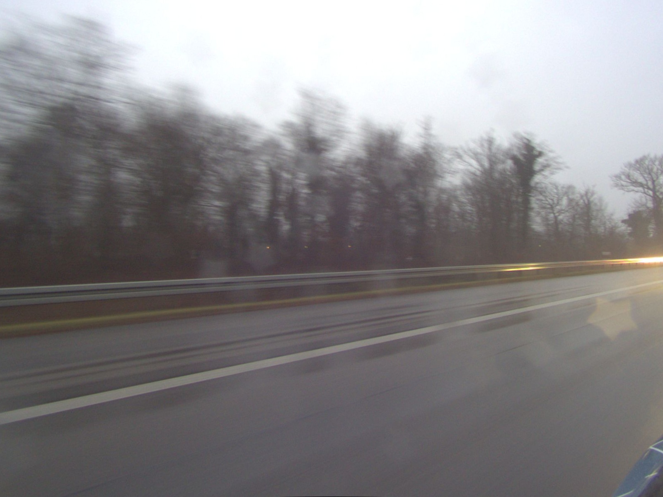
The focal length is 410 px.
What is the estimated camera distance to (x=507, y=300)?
1139cm

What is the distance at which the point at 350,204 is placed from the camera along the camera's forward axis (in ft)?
104

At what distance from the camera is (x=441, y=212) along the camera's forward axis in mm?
45254

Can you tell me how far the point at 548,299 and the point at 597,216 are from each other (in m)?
68.6

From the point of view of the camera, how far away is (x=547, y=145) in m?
57.6

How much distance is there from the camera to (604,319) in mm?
8600

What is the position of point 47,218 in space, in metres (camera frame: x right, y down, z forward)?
(-15.68, -1.59, 22.76)

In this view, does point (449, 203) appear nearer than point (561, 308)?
No

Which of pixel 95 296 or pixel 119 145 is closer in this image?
pixel 95 296

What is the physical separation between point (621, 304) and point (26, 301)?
13341 mm

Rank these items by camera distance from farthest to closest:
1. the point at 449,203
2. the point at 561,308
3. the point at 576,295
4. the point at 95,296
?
1. the point at 449,203
2. the point at 576,295
3. the point at 561,308
4. the point at 95,296

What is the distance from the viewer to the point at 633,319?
8.46 metres

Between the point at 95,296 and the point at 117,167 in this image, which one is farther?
the point at 117,167

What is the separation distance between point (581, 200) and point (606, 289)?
6964 centimetres

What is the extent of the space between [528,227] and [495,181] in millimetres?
8116

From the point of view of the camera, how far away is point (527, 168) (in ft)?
192

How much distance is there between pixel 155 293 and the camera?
8.67 metres

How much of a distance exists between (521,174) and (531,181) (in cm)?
164

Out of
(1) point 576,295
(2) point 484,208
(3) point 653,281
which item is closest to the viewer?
(1) point 576,295

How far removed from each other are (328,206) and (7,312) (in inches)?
1113

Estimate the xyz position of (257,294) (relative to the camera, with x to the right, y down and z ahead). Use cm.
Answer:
(-284, 168, 1576)

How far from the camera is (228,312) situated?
9.13m

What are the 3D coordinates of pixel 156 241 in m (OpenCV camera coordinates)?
(-9.51, -0.36, 22.34)
